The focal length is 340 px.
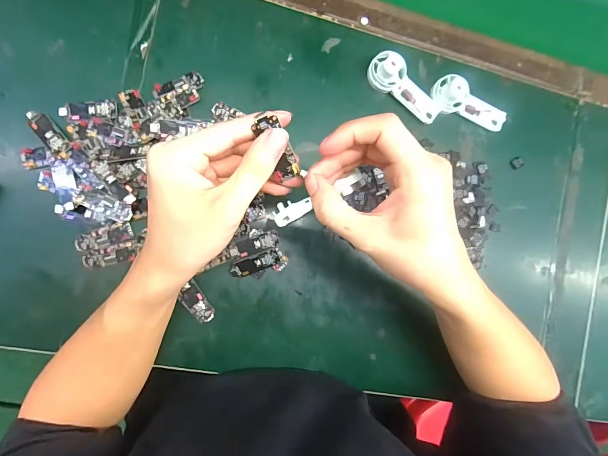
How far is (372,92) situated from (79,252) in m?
0.348

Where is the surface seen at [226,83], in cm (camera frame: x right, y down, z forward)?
(-8.2, -15.1, 35.5)

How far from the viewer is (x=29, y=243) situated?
1.054 ft

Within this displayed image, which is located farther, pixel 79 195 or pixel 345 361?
pixel 345 361

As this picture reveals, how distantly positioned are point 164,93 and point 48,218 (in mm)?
164

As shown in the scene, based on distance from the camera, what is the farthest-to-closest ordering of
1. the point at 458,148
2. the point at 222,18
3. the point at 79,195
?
the point at 458,148 → the point at 222,18 → the point at 79,195

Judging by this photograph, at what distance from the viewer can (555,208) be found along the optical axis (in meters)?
0.419

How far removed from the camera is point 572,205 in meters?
0.424

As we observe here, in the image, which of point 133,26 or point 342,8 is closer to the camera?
point 133,26

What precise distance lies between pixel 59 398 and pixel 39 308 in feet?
0.316

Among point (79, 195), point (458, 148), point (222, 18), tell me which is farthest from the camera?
point (458, 148)

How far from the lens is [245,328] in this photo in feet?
1.169

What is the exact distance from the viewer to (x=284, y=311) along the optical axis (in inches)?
14.30

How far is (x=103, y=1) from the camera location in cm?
33.4

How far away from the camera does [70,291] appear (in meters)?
0.324

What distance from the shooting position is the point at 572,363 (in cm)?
42.4

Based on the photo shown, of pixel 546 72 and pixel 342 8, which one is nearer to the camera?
pixel 342 8

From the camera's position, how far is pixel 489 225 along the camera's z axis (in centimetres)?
40.4

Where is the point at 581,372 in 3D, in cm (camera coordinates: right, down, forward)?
(35.3, 18.3, 42.9)

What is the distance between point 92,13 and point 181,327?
0.325 m

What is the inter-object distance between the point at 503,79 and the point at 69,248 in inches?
20.11

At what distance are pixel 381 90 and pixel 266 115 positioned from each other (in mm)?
215

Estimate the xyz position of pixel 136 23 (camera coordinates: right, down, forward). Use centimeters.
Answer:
(-16.8, -20.4, 33.8)
